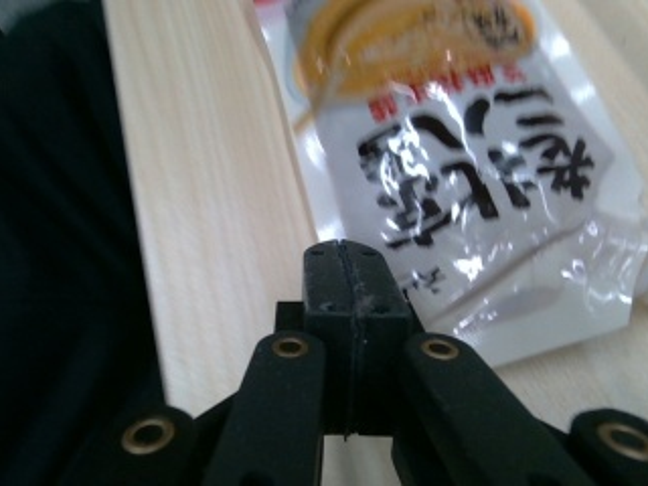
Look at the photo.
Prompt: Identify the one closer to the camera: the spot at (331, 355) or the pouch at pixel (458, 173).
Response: The spot at (331, 355).

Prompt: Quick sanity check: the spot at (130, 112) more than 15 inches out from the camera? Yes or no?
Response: No.

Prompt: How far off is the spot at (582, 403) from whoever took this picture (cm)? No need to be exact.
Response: 11 centimeters.

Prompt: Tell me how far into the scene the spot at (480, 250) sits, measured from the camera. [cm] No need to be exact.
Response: 11 centimeters.

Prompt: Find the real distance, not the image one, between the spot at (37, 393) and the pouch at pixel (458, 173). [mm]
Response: 189 millimeters.

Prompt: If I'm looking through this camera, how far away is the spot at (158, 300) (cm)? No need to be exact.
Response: 13 centimeters.

